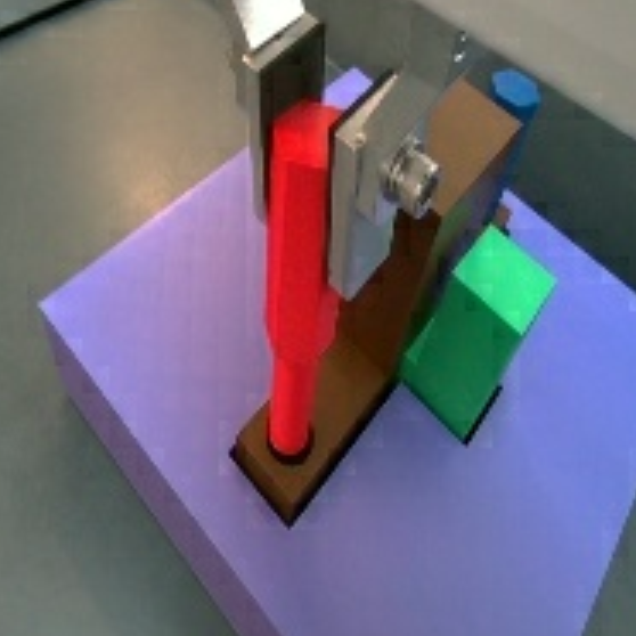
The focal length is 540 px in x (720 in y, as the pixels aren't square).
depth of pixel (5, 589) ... 8.7 inches
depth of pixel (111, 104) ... 15.1 inches
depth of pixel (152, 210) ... 13.4 inches
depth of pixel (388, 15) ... 16.4 inches
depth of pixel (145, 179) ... 13.9 inches
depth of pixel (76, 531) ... 9.4 inches
